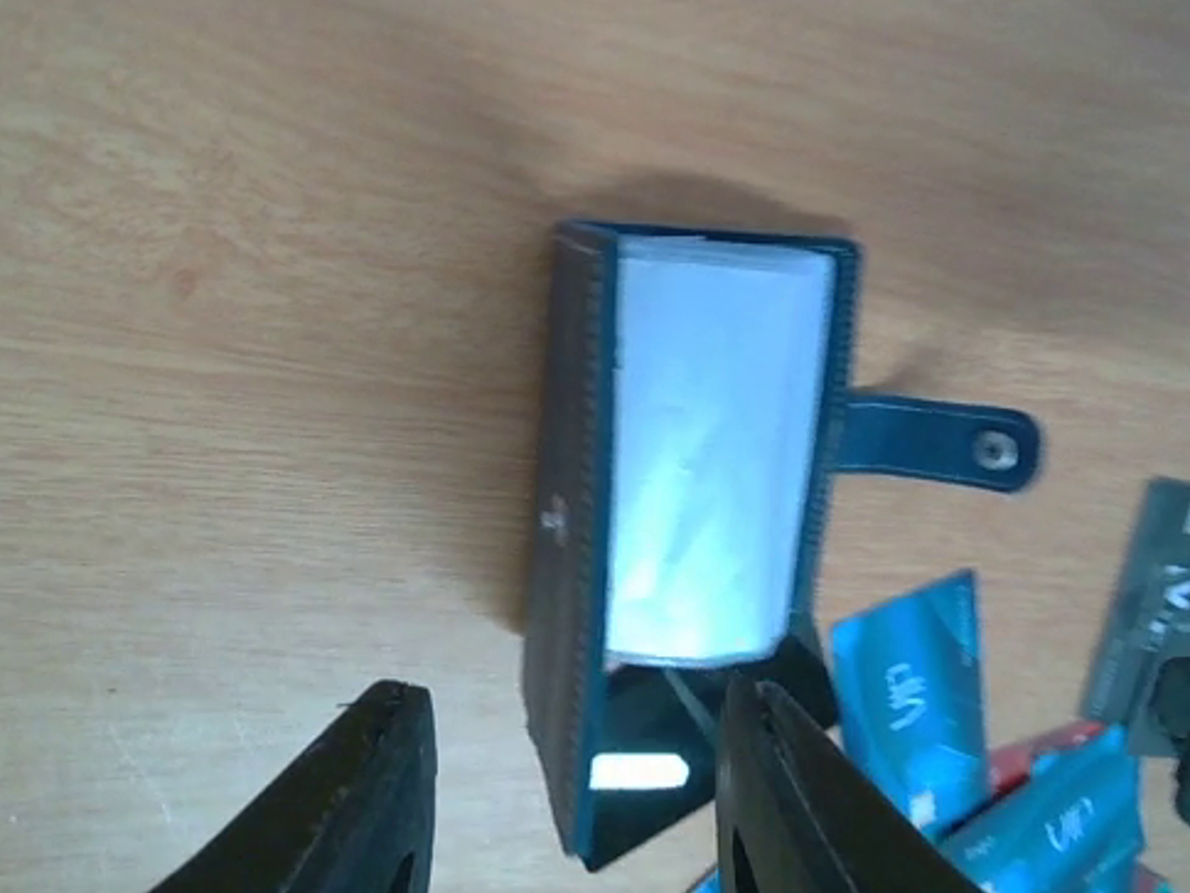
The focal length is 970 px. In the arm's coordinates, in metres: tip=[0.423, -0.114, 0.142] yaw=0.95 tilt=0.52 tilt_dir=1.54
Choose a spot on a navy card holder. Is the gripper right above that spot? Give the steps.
Navy card holder: pixel (701, 419)
Spot straight below the gripper: (333, 457)
Offset right in the image ≈ 0.074 m
Offset up in the image ≈ 0.009 m
Image right, in the arm's axes = (cos(yaw), sin(yaw)) = (cos(0.95), sin(0.95)) = (0.582, 0.813)
Image up, in the arm's axes = (-sin(yaw), cos(yaw)) = (-0.813, 0.582)
Move = offset right * image right + offset up * image up = 0.074 * (0.582, 0.813) + 0.009 * (-0.813, 0.582) = (0.036, 0.065) m
New position = tip + move = (0.423, -0.114) + (0.036, 0.065) = (0.459, -0.049) m
Length of the move = sqrt(0.036^2 + 0.065^2) = 0.074 m
Lined up (within 0.02 m)? 0.074 >= 0.02, so no
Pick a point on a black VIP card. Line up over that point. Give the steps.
Black VIP card: pixel (1186, 537)
Spot straight below the gripper: (333, 457)
Offset right in the image ≈ 0.282 m
Offset up in the image ≈ -0.053 m
Image right, in the arm's axes = (cos(yaw), sin(yaw)) = (cos(0.95), sin(0.95)) = (0.582, 0.813)
Image up, in the arm's axes = (-sin(yaw), cos(yaw)) = (-0.813, 0.582)
Move = offset right * image right + offset up * image up = 0.282 * (0.582, 0.813) + (-0.053) * (-0.813, 0.582) = (0.207, 0.198) m
New position = tip + move = (0.423, -0.114) + (0.207, 0.198) = (0.630, 0.084) m
Length of the move = sqrt(0.207^2 + 0.198^2) = 0.286 m
Lined up before moving (within 0.02 m)? 0.286 >= 0.02, so no
